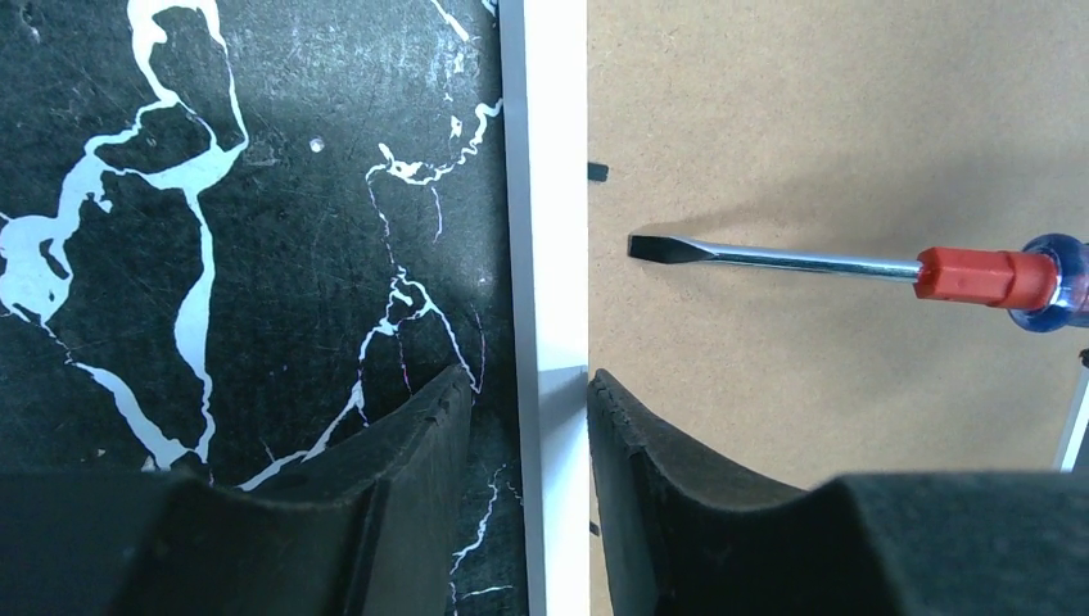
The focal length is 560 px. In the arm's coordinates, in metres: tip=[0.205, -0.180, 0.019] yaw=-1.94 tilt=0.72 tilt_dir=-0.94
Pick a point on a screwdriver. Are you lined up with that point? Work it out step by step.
Screwdriver: at (1030, 281)
Where the gripper would land if lowered vertically: (525, 379)
Error right in the image ≈ 0.101 m
Error up in the image ≈ 0.030 m
Image right, in the arm's axes = (cos(yaw), sin(yaw)) = (cos(-1.94), sin(-1.94)) = (-0.361, -0.933)
Image up, in the arm's axes = (-sin(yaw), cos(yaw)) = (0.933, -0.361)
Move = error right × image right + error up × image up = 0.101 × (-0.361, -0.933) + 0.030 × (0.933, -0.361) = (-0.008, -0.105) m
Target = tip + move = (0.205, -0.180) + (-0.008, -0.105) = (0.197, -0.285) m
Length of the move = √((-0.008)² + (-0.105)²) = 0.105 m
Lined up (within 0.02 m)? 0.105 ≥ 0.02, so no
